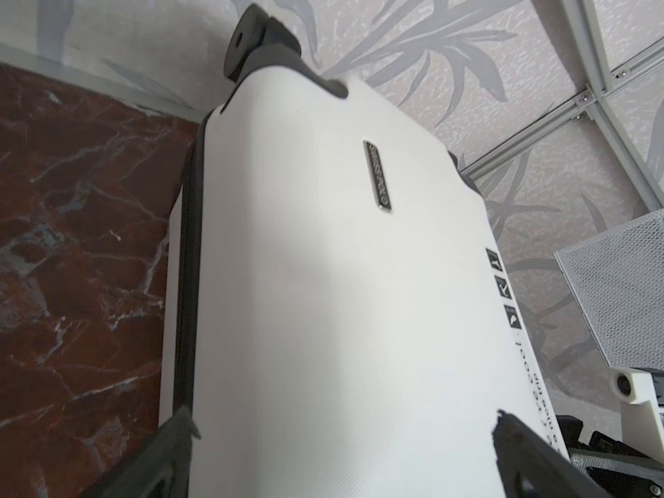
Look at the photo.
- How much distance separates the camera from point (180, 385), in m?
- 0.160m
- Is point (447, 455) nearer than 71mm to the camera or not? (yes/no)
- No
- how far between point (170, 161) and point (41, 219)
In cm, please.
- 13.4cm
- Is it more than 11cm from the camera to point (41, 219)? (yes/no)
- Yes
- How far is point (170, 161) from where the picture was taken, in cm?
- 36.6cm
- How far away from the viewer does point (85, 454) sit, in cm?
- 22.9cm
